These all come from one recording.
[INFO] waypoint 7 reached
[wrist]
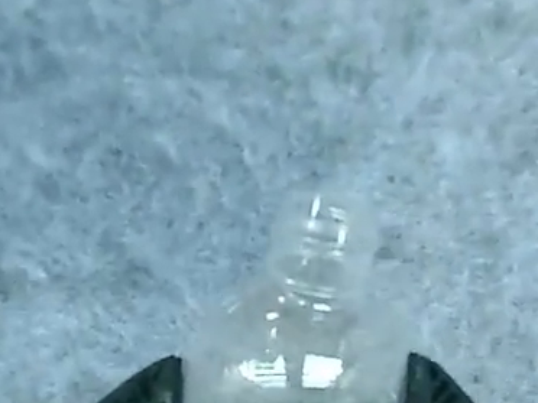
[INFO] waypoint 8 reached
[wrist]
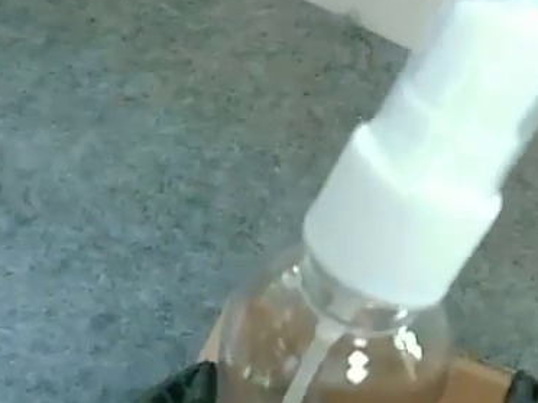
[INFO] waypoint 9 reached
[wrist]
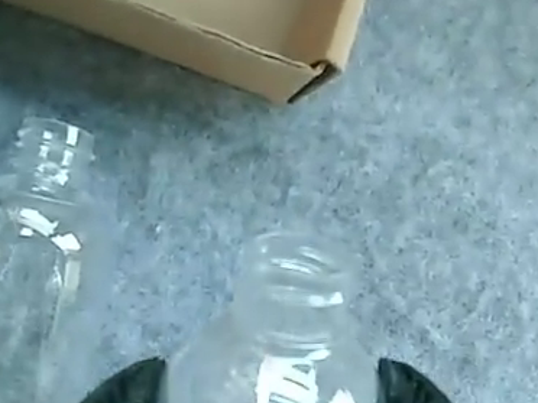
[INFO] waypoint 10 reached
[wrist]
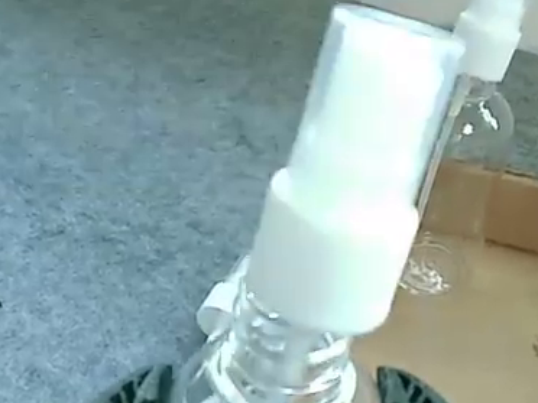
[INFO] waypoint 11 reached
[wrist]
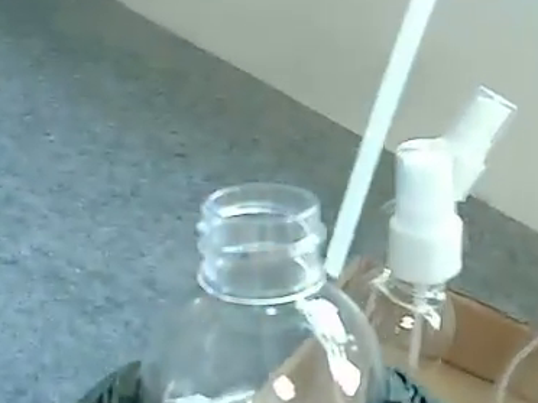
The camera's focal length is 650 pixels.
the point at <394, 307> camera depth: 21.6 cm.
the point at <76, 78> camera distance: 52.7 cm.
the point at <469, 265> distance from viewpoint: 41.5 cm.
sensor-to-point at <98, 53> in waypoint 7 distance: 12.2 cm.
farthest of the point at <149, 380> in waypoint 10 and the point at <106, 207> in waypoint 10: The point at <106, 207> in waypoint 10.
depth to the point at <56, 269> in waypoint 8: 21.6 cm.
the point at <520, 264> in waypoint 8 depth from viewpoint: 24.3 cm.
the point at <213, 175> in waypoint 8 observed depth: 25.5 cm.
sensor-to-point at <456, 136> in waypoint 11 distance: 25.0 cm.
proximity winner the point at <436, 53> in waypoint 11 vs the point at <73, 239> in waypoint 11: The point at <73, 239> in waypoint 11.
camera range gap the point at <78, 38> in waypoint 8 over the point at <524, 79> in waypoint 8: 22.6 cm.
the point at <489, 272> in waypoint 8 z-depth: 23.8 cm.
